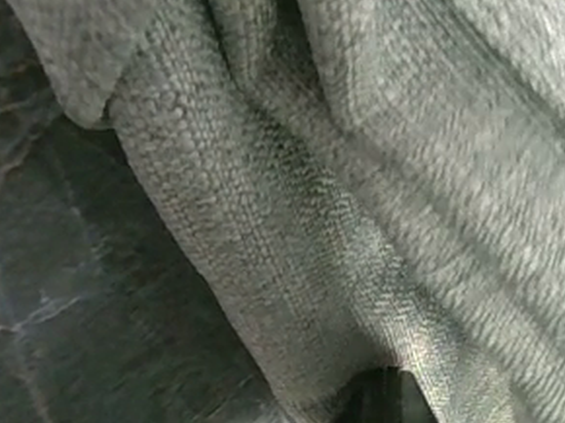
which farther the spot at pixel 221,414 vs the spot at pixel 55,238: spot at pixel 221,414
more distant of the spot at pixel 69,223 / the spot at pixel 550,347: spot at pixel 550,347
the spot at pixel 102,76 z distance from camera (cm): 7.3
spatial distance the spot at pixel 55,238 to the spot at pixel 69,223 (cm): 0.2
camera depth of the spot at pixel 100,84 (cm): 7.4
